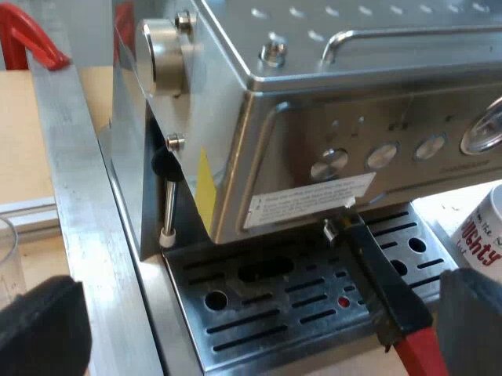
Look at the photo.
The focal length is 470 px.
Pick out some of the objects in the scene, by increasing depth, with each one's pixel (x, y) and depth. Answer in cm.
silver espresso machine: [238, 128]; 18.3 cm
clear glass cup: [12, 279]; 34.8 cm
white mug: [478, 239]; 52.0 cm
red clamp: [19, 32]; 57.4 cm

